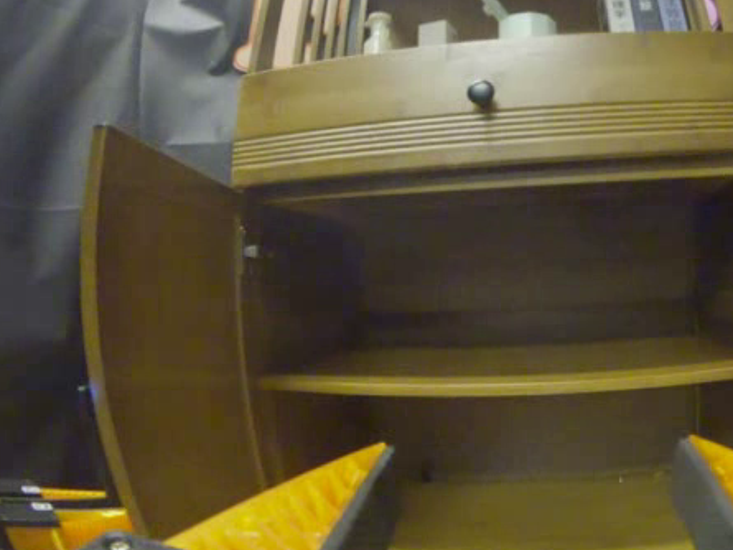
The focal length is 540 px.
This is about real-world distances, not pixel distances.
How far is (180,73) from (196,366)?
2.534 ft

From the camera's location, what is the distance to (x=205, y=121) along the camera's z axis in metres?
0.965

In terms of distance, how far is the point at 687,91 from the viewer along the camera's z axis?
0.437 metres

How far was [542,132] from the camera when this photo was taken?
18.87 inches

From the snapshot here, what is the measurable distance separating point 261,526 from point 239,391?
1.430ft

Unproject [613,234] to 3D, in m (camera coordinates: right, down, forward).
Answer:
(0.394, -0.071, 0.777)

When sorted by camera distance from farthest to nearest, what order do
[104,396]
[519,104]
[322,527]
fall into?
[519,104] > [104,396] > [322,527]

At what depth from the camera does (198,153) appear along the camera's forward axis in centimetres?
94.6

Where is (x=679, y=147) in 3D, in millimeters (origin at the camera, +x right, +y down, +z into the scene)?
(304, -144, 440)

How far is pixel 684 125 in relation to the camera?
0.439m

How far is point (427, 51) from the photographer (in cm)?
51.1

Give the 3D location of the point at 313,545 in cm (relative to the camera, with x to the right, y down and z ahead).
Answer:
(-1.6, 6.7, 10.3)

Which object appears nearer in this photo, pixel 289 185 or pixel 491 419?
pixel 289 185

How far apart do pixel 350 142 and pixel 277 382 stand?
301 millimetres

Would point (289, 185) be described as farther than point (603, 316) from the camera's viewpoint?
No

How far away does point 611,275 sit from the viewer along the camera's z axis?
0.784 meters

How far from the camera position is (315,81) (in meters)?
0.542

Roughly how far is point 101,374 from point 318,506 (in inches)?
11.56

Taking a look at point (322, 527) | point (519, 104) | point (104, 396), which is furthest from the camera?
point (519, 104)

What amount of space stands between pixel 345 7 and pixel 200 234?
633 mm

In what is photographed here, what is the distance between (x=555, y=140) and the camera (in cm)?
47.6

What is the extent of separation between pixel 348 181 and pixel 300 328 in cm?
23.5

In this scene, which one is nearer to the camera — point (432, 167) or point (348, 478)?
point (348, 478)
